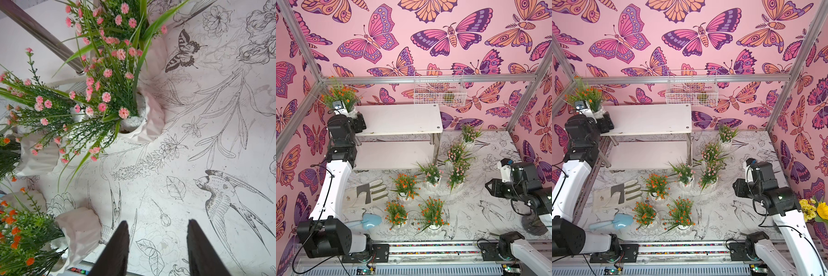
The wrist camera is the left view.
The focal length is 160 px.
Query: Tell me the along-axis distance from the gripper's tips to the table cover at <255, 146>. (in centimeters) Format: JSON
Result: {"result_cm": 17.8}
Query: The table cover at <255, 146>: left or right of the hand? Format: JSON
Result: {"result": "right"}
